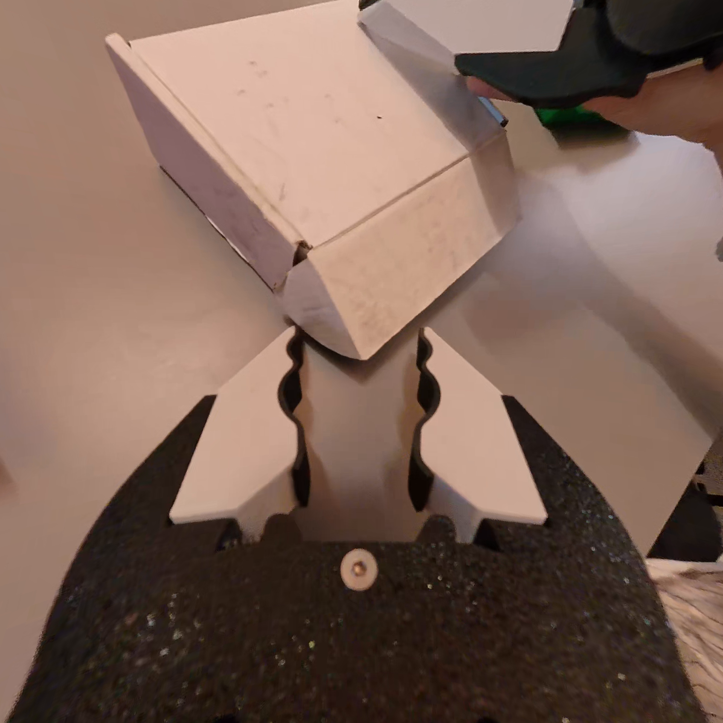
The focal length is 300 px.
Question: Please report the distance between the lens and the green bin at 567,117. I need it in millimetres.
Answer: About 280 millimetres.

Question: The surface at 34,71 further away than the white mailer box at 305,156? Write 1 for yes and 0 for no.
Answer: 1

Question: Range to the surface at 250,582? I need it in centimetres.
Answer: It's about 4.8 centimetres away.

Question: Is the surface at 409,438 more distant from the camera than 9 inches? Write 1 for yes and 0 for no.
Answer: 0

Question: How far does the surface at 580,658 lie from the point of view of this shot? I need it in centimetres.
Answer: I'd estimate 4.1 centimetres.

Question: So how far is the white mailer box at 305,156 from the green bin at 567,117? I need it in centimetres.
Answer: Just about 29.9 centimetres.

